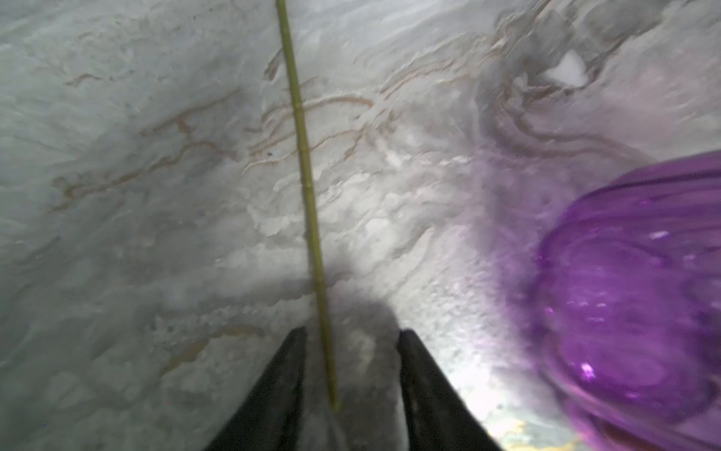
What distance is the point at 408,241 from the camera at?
107 millimetres.

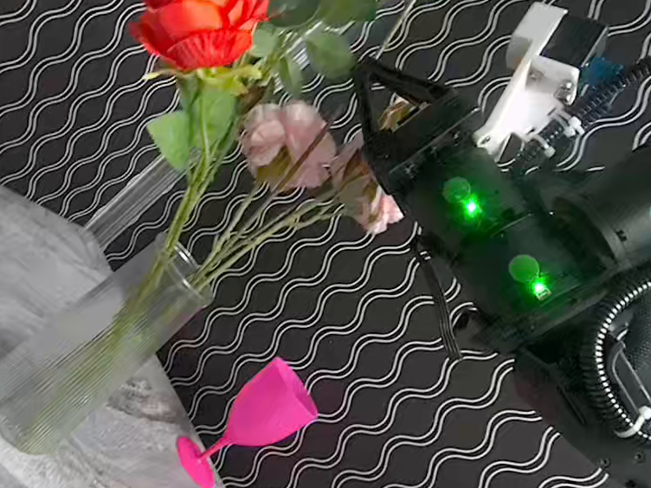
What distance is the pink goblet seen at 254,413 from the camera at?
700 millimetres.

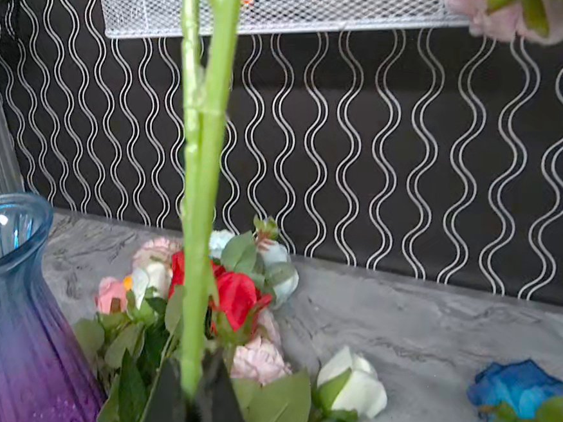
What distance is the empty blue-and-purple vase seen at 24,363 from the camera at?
299 millimetres.

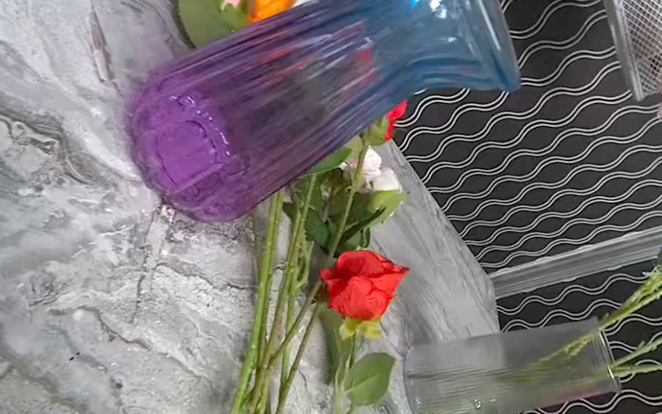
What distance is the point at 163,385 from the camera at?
279 millimetres.

